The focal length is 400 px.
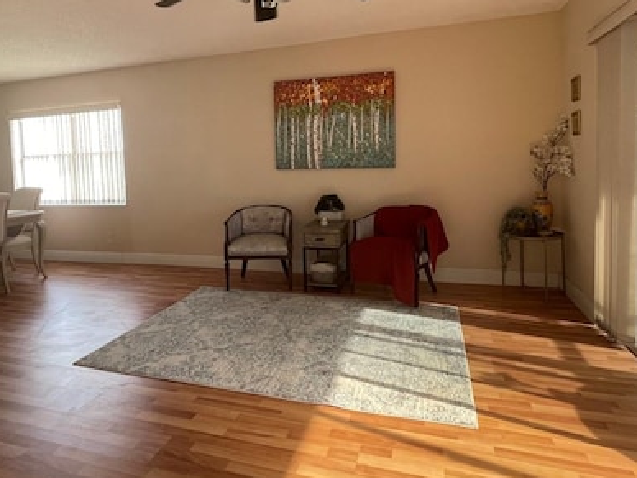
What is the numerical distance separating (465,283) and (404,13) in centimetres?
257

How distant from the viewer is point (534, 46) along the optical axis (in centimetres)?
364

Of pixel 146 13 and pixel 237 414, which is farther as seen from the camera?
pixel 146 13

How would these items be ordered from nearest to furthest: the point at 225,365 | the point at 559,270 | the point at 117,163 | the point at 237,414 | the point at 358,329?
the point at 237,414, the point at 225,365, the point at 358,329, the point at 559,270, the point at 117,163

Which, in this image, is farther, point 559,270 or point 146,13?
point 559,270

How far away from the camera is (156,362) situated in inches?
101

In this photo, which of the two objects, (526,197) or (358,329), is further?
(526,197)

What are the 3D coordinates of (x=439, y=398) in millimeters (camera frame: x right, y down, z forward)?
(588, 780, 2260)

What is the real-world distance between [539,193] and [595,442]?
89.5 inches

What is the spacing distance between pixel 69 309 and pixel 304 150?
270 cm

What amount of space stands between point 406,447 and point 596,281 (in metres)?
2.04

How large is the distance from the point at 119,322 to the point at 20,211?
2470 millimetres

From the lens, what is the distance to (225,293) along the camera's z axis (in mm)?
3883

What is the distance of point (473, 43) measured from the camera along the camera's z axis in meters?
3.74

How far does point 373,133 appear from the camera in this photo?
13.3 ft

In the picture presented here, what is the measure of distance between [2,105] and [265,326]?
17.0 feet

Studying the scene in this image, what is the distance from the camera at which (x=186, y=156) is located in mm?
4661

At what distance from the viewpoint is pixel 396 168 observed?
4.12 m

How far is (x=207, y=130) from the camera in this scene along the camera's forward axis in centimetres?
452

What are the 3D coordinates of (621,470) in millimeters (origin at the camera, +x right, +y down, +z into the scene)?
(1139, 860, 1821)

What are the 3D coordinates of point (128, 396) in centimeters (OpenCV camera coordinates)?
(-103, 82, 220)

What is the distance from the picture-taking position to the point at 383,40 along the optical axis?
3885 millimetres

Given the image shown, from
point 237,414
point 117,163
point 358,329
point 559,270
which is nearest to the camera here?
point 237,414
